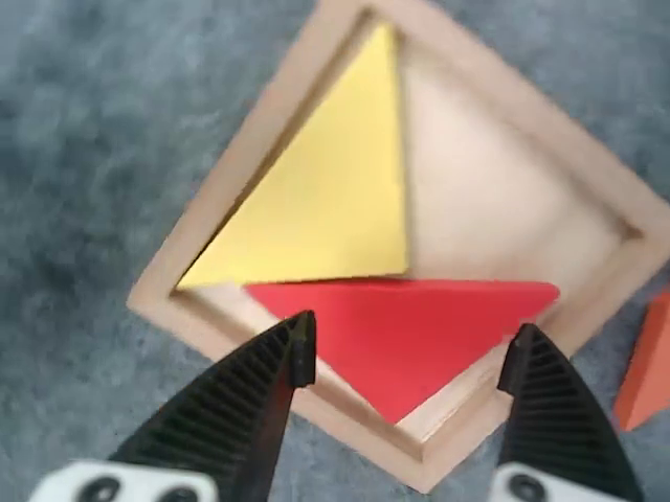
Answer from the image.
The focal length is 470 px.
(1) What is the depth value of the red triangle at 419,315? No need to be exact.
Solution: 15 cm
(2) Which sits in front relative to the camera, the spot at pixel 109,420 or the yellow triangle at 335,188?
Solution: the yellow triangle at 335,188
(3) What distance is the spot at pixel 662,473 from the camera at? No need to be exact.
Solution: 18 cm
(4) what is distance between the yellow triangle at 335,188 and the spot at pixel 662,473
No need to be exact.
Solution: 16 cm
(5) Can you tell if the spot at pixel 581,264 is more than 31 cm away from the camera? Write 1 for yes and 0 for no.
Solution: 0
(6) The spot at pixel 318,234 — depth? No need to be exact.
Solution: 15 cm
